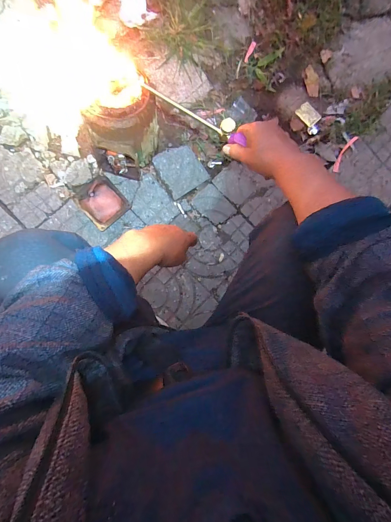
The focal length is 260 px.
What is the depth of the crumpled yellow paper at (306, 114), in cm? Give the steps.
Opposite edges: (300, 105), (317, 122)
Real size ≈ 8.3 cm
Size in pixels = √((317 - 300)² + (122 - 105)²) = 24 px
Distance = focal length × real size / size in pixels = 260 × 8.3 / 24 = 89.9 cm
